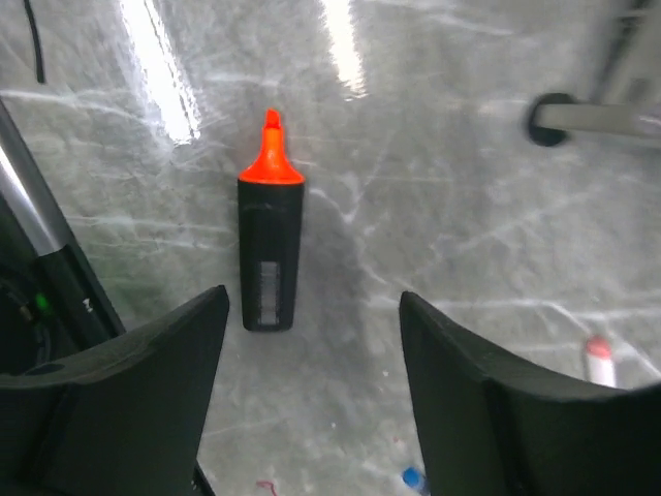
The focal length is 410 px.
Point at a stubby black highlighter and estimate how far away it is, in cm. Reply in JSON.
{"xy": [272, 186], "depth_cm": 16.0}
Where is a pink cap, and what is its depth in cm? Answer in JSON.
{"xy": [597, 346], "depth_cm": 23.4}
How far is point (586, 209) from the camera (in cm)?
20.3
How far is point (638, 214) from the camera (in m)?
0.209
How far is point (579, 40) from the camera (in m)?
0.171
